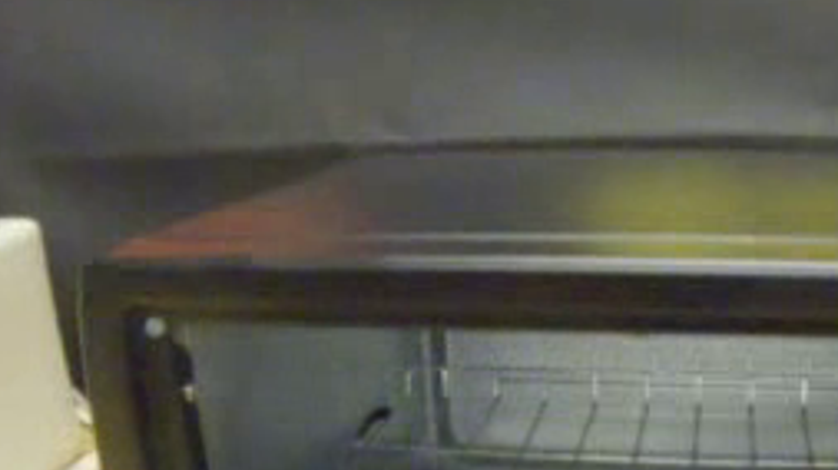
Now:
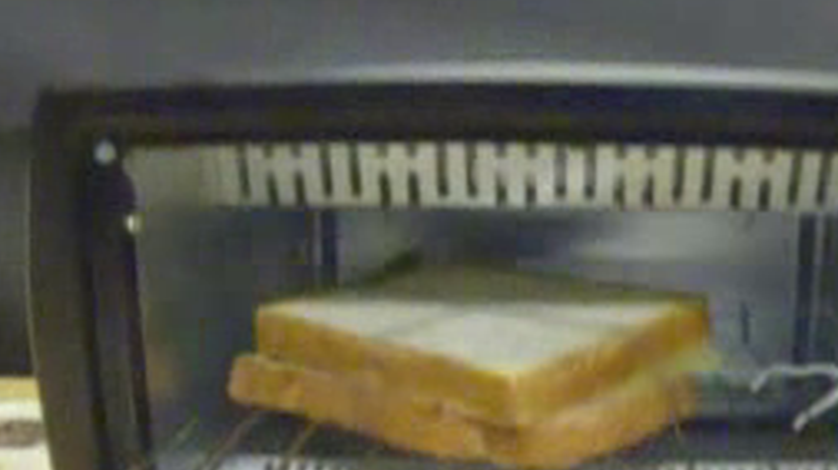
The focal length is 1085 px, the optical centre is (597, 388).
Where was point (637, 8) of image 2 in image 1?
[772, 21]
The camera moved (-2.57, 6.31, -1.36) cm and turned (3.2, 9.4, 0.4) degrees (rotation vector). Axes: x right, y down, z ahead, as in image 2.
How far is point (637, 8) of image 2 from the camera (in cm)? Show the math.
Match in image 1: (772, 21)
Lens distortion: too large to triangulate
Depth: about 68.5 cm
